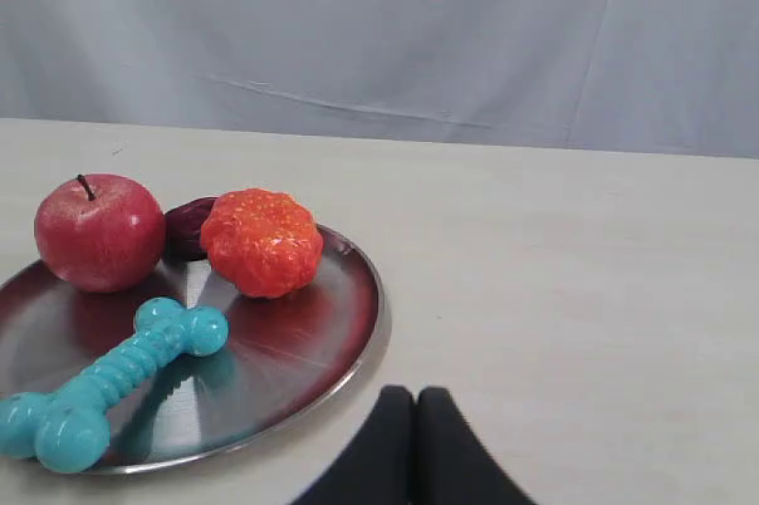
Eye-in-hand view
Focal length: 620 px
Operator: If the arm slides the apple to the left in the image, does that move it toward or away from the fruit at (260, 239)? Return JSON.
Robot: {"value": "away from"}
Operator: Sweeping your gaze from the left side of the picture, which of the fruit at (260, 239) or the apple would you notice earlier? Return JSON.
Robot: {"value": "the apple"}
